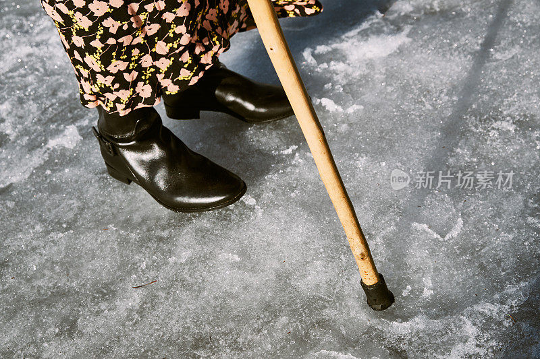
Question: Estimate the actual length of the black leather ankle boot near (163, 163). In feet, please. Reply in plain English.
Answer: The estimate for the length of the black leather ankle boot near (163, 163) is 0.8 feet.

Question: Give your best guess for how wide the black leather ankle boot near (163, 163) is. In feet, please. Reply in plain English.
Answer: The black leather ankle boot near (163, 163) measures 0.3 feet across.

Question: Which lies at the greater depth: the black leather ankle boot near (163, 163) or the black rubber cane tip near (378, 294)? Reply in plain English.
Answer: Of the black leather ankle boot near (163, 163) and the black rubber cane tip near (378, 294), the one sitting further away is the black leather ankle boot.

